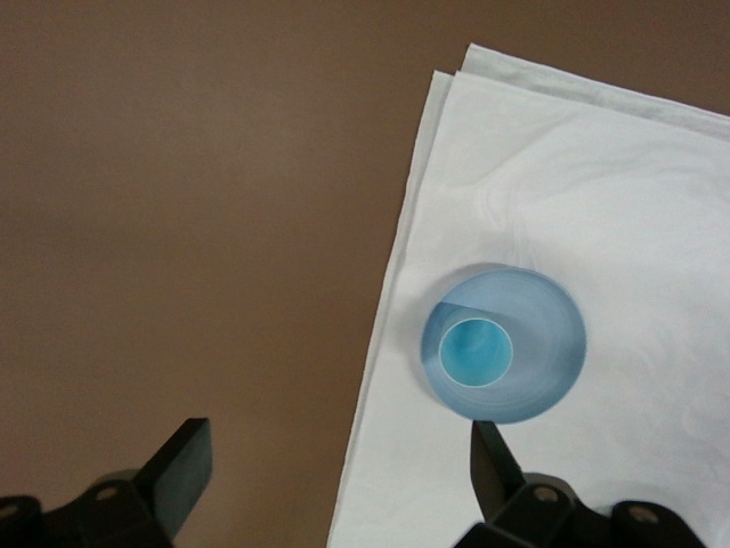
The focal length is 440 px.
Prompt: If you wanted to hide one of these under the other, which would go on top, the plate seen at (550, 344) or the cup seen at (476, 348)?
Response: The plate

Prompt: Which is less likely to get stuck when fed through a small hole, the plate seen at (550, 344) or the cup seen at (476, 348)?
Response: The cup

